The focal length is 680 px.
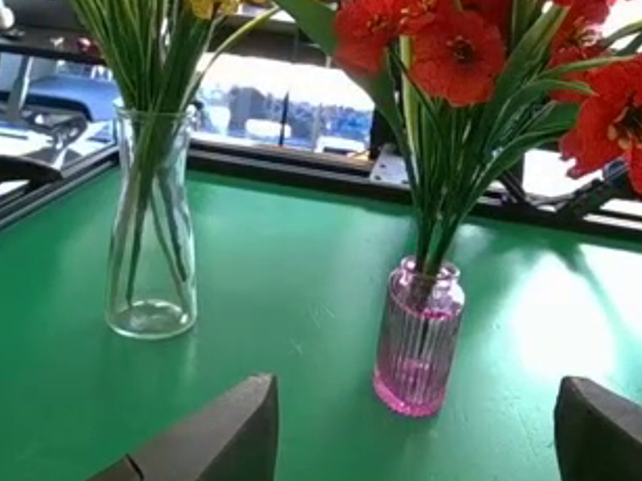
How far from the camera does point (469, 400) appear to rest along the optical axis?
0.42 metres

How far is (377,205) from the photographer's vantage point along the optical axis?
755 millimetres

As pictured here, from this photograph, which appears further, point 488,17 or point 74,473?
point 74,473

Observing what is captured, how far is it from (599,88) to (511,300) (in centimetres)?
36.5

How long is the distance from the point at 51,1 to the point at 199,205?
2.02 metres

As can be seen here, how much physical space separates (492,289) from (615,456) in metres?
0.52

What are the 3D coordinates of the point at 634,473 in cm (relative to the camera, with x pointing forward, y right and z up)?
(7.5, 3.7, -2.7)

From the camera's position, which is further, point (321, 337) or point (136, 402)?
point (321, 337)

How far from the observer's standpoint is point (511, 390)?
43.8cm

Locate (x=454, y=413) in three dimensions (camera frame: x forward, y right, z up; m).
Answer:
(0.409, 0.083, -0.107)

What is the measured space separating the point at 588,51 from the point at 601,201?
556 mm

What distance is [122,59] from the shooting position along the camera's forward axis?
1.244 feet

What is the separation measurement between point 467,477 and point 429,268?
11.5cm

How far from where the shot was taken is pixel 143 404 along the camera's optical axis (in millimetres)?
388

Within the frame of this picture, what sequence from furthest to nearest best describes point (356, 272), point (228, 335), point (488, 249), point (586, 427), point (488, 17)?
1. point (488, 249)
2. point (356, 272)
3. point (228, 335)
4. point (488, 17)
5. point (586, 427)

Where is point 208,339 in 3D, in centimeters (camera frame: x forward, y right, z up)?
(46.1, -7.6, -6.8)

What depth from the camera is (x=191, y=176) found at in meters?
0.78

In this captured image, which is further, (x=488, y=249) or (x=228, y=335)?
(x=488, y=249)

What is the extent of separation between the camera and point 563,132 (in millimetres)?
251

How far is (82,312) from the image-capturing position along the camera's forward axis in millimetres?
477

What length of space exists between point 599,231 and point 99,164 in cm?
55.8

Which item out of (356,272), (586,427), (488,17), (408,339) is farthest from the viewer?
(356,272)

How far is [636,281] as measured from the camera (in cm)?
63.9
